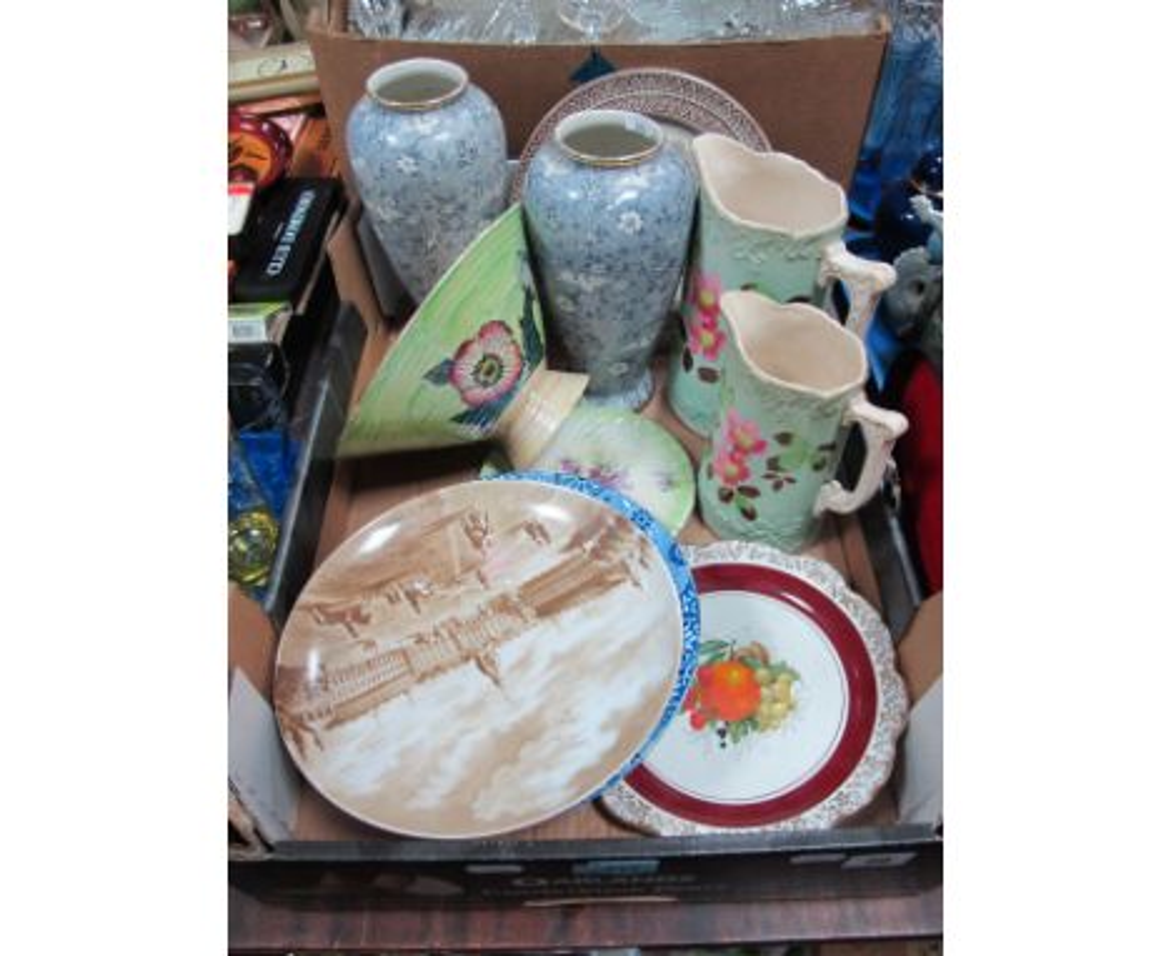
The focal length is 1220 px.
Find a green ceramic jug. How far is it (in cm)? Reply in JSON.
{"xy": [761, 256], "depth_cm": 88.9}
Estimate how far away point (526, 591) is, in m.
0.887
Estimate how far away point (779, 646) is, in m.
0.895
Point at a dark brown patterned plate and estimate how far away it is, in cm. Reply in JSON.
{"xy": [656, 103], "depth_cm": 98.0}
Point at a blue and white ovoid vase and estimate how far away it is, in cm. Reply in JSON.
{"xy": [609, 244], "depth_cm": 88.0}
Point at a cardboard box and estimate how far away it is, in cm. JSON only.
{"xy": [581, 832], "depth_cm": 82.0}
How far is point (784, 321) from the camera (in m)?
0.882
